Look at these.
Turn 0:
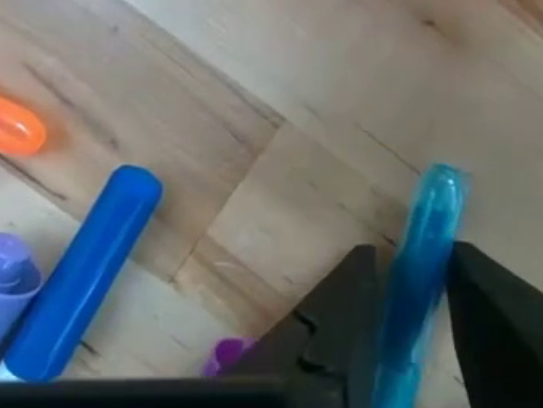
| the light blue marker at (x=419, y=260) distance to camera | 8.5 cm |
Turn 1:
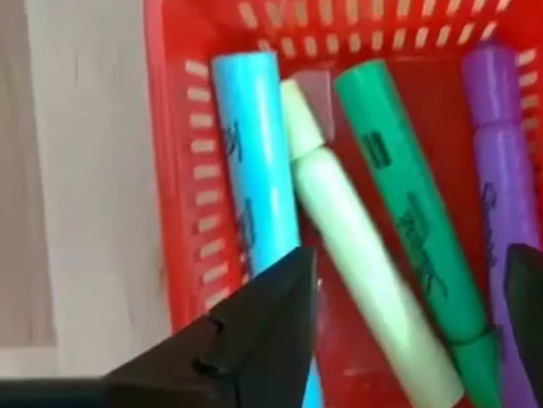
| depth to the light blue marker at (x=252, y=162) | 15.1 cm |
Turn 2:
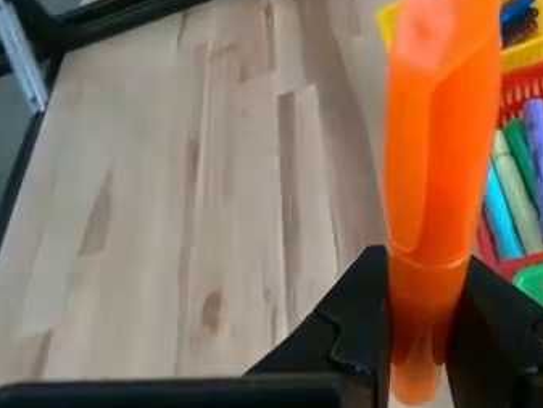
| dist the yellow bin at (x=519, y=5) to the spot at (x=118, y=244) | 43.5 cm |
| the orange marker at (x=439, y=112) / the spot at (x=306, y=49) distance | 53.3 cm |
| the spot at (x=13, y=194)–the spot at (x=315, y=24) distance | 39.0 cm |
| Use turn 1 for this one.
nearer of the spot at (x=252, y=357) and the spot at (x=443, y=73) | the spot at (x=252, y=357) |
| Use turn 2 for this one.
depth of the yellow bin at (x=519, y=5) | 43.1 cm |
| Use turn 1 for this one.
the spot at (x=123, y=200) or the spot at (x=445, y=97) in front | the spot at (x=445, y=97) |
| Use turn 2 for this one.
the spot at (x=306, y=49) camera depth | 56.9 cm |
